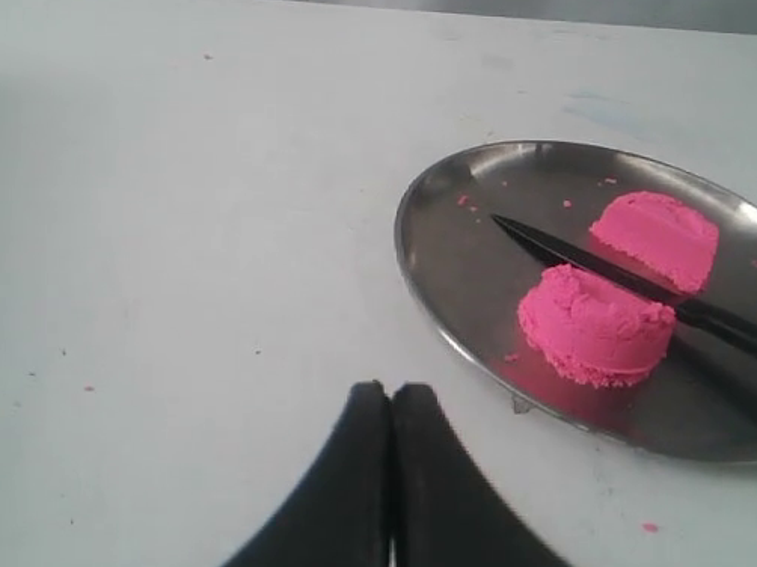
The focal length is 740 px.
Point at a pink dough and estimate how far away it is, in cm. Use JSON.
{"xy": [647, 226], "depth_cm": 42.6}
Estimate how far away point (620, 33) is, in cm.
79.5
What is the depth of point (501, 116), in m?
0.585
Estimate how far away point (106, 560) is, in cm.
26.0
